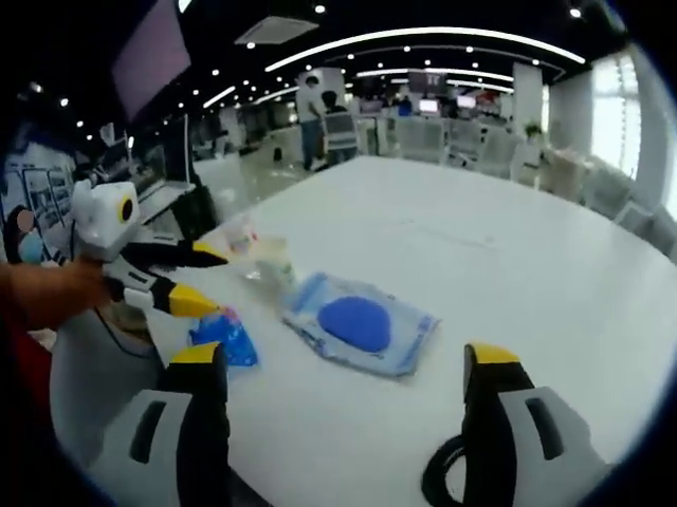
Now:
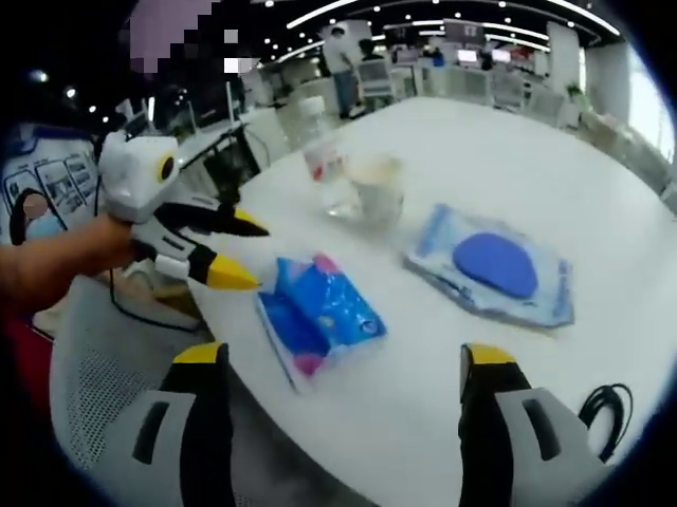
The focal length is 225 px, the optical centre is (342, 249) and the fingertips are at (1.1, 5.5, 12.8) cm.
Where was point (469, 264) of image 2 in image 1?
[328, 322]
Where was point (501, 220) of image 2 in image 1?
[373, 284]
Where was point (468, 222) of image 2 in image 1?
[339, 287]
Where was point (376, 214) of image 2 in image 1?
[270, 280]
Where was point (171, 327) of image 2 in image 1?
[134, 355]
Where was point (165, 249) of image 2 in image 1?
[131, 283]
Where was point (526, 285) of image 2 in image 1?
[376, 341]
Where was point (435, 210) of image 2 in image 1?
[313, 277]
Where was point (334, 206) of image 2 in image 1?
[250, 270]
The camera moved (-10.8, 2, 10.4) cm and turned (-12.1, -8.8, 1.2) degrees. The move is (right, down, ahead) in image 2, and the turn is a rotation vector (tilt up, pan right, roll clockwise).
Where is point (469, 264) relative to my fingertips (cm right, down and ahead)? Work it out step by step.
Match in image 1: (328, 322)
Lens distortion: too large to triangulate
Depth ≈ 21.8 cm
Right of the camera ≈ 13.8 cm
Down from the camera ≈ 1.7 cm
Offset = (right, down, depth) - fingertips = (13.8, 1.7, 21.8) - (1.1, 5.5, 12.8) = (12.7, -3.8, 9.0) cm
Would closing now pinch that exact spot? no
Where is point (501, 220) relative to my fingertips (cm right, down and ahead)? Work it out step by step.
Match in image 1: (373, 284)
Lens distortion: too large to triangulate
Depth ≈ 24.1 cm
Right of the camera ≈ 21.0 cm
Down from the camera ≈ -3.9 cm
Offset = (right, down, depth) - fingertips = (21.0, -3.9, 24.1) - (1.1, 5.5, 12.8) = (19.9, -9.4, 11.3) cm
Would closing now pinch that exact spot? no
